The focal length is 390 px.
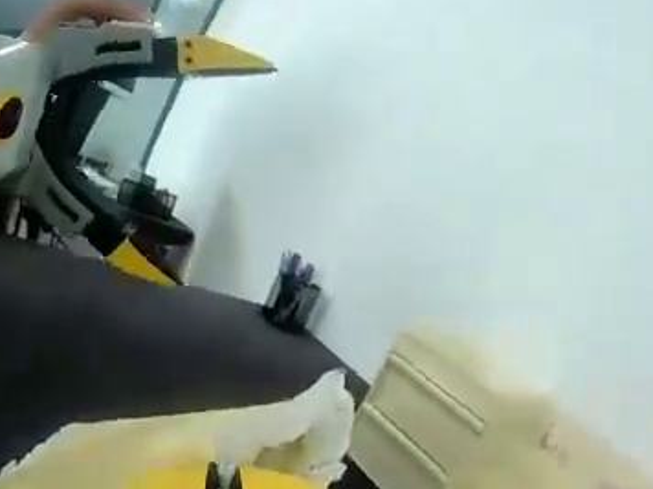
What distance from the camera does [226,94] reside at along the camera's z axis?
1.599m

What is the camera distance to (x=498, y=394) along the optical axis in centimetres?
29.1

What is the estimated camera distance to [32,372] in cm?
24.0

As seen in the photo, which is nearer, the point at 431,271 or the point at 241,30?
the point at 431,271

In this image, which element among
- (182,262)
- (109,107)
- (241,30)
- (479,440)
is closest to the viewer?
(479,440)

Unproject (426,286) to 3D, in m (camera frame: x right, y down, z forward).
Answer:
(0.169, 0.066, 0.635)

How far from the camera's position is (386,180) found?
775mm

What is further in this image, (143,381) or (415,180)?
(415,180)

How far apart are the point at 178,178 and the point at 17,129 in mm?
1729

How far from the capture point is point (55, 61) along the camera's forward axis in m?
0.153

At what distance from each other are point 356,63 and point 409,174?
417mm

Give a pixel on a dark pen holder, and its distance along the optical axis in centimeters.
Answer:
(290, 290), 74.8 centimeters

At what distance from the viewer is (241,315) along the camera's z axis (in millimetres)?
686

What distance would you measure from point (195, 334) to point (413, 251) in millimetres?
393

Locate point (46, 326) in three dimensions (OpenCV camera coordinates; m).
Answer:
(-0.284, 0.082, 0.317)

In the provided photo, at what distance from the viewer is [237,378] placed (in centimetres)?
43.7

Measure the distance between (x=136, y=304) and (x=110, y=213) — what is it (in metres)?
0.344

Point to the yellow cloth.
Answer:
(143, 460)

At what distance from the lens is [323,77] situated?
1.054 m
